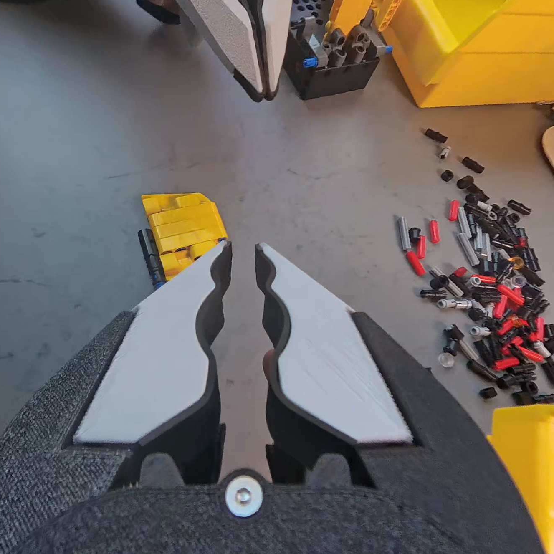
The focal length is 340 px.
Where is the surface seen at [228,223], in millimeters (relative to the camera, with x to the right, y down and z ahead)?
(-31, -32, 200)

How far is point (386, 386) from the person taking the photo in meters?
0.076

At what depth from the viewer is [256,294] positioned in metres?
0.189

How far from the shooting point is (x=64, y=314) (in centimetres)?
15.8

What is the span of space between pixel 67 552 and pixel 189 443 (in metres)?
0.028

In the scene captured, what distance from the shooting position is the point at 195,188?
0.203m

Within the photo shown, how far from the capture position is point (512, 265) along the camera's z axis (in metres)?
0.230

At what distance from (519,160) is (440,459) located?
0.304 m

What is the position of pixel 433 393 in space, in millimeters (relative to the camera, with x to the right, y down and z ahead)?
(33, 25, 76)

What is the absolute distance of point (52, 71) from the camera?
0.675ft

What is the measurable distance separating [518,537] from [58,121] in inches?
10.17

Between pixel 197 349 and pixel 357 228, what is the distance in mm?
166

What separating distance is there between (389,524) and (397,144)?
25.9 cm

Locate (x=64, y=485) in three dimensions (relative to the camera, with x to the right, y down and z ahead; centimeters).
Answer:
(-3.6, 3.5, 5.3)

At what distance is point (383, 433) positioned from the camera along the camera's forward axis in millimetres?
66

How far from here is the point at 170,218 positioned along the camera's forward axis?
18.1 cm

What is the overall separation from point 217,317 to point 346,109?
0.220 meters

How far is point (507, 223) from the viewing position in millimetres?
252
